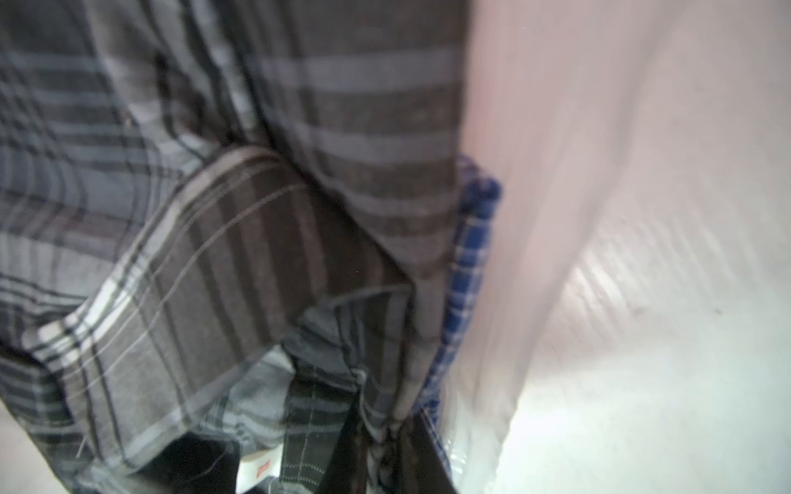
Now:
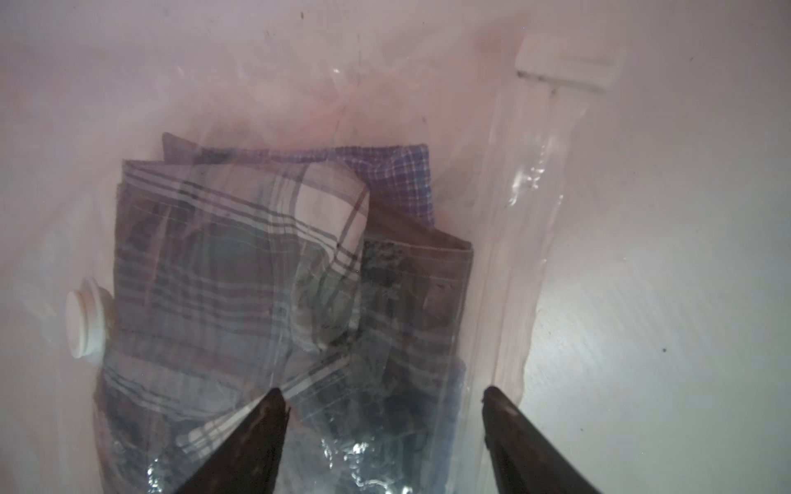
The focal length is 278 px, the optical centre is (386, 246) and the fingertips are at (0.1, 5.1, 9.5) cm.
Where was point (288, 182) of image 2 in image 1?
out of view
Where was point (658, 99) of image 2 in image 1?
out of view
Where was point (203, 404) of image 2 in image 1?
[60, 284]
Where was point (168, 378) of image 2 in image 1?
[10, 248]
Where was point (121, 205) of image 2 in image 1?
out of view
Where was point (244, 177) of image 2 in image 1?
out of view
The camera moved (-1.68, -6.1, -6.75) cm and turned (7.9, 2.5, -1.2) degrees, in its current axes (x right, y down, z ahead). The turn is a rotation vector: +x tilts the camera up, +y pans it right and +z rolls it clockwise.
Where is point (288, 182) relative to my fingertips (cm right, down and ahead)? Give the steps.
In image 1: out of view, so can't triangulate
Depth ≈ 14.2 cm
Right of the camera ≈ -5.0 cm
Down from the camera ≈ -3.1 cm
Offset = (right, down, depth) - fingertips = (-5.0, -3.1, 14.2) - (0.1, 5.1, 9.5) = (-5.1, -8.2, 4.7) cm
Between the fingers? no
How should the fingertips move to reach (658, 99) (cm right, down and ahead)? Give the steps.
In image 1: out of view, so can't triangulate
Depth ≈ 12.8 cm
Right of the camera ≈ 12.6 cm
Down from the camera ≈ -6.4 cm
Offset = (right, down, depth) - fingertips = (12.6, -6.4, 12.8) - (0.1, 5.1, 9.5) = (12.5, -11.5, 3.3) cm
Between the fingers? no
